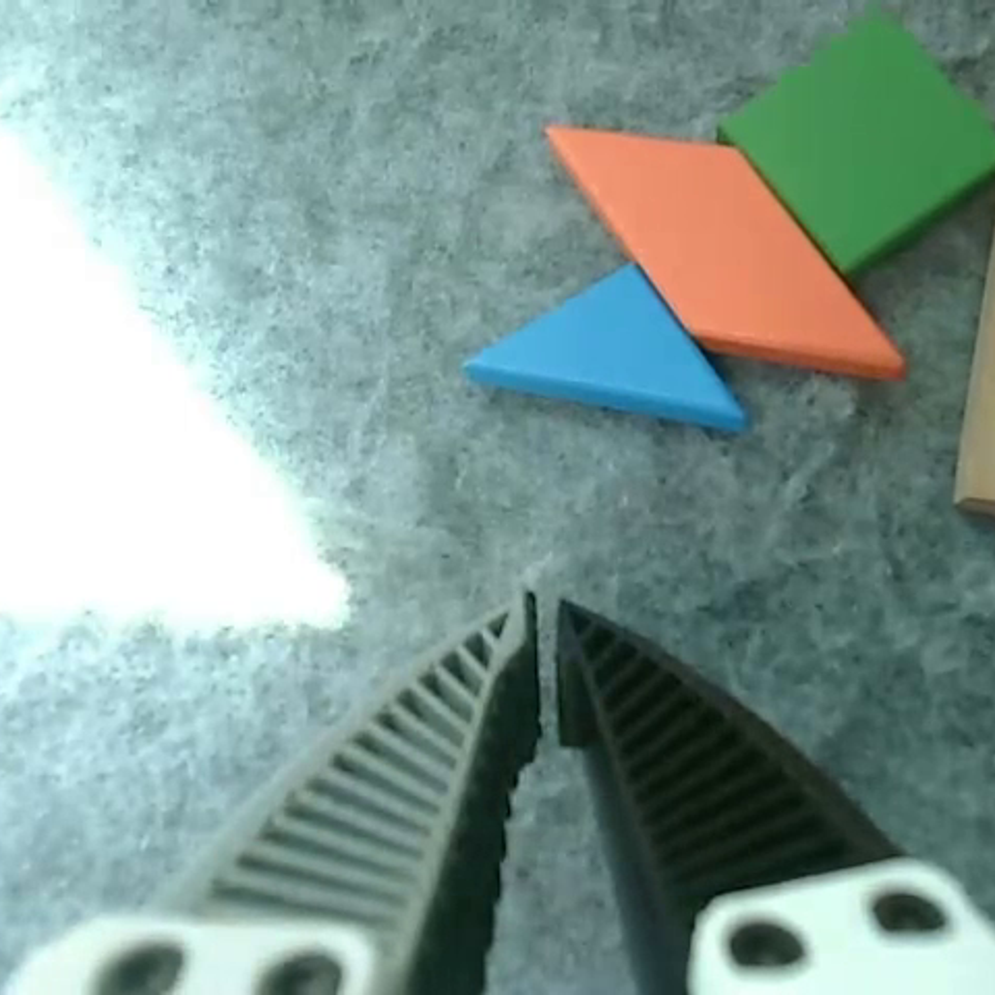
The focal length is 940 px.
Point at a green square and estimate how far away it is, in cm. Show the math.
Location: (867, 135)
Edges: (783, 205), (948, 78)
Apparent size = sqrt((948 - 783)^2 + (205 - 78)^2) = 208 px
Actual size ≈ 3.2 cm
Depth = focal length * actual size / apparent size = 940 * 3.2 / 208 = 14.5 cm
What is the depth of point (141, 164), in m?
0.159
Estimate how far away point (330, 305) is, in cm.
15.1
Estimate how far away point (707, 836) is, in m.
0.085
